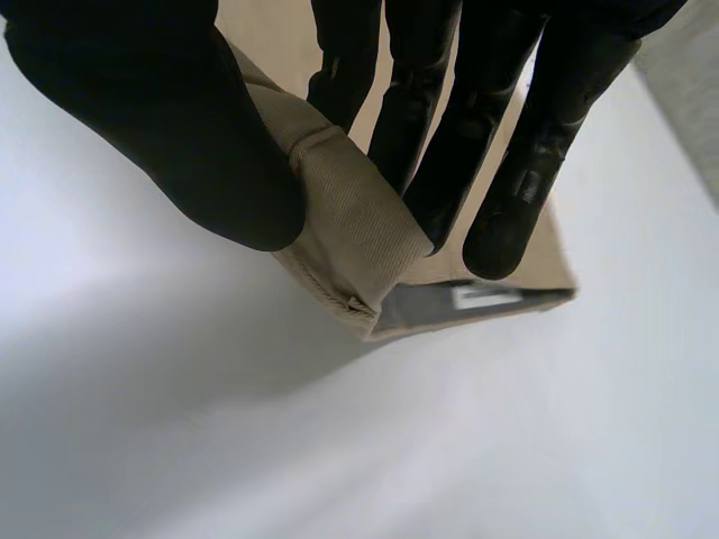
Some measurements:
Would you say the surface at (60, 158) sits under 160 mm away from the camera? No
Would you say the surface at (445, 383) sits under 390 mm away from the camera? Yes
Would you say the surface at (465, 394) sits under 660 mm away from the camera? Yes
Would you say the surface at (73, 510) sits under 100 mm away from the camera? No
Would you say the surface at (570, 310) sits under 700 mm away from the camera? Yes
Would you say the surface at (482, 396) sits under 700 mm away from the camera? Yes
